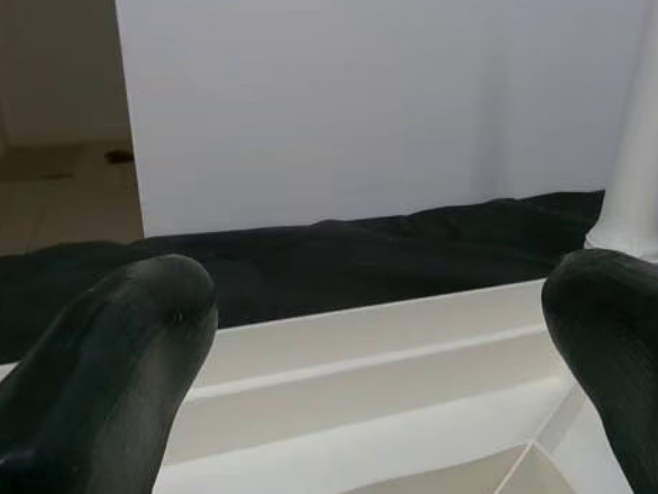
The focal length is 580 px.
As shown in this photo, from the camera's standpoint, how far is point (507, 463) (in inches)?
9.79

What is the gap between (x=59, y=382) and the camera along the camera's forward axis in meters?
0.063

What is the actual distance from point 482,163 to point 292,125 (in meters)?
0.190

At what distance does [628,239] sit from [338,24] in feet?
0.995

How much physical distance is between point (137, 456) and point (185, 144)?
18.80 inches

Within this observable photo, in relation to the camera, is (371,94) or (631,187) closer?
(631,187)

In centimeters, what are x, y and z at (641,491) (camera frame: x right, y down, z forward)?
(4.1, 3.3, 7.7)

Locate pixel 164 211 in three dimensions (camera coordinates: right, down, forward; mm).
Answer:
(-152, -33, 538)

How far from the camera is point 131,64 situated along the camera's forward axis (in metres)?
0.495

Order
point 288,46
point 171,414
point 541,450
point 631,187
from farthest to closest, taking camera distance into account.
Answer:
point 288,46 → point 631,187 → point 541,450 → point 171,414

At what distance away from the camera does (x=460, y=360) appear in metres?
0.307

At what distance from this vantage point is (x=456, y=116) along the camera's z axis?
0.549 metres

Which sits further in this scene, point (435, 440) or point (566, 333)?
point (435, 440)

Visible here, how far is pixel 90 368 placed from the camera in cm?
6.6

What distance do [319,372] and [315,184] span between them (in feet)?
0.949

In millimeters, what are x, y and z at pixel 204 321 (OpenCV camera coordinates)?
(-20, 12, 94)

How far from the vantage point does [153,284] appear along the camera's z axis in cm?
8.3

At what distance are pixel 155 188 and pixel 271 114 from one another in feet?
0.410

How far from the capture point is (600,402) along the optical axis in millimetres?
86

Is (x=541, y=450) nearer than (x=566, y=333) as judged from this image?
No

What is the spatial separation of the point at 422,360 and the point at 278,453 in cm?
8.6

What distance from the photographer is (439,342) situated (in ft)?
1.066

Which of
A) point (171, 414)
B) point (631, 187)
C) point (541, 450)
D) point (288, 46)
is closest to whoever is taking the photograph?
point (171, 414)
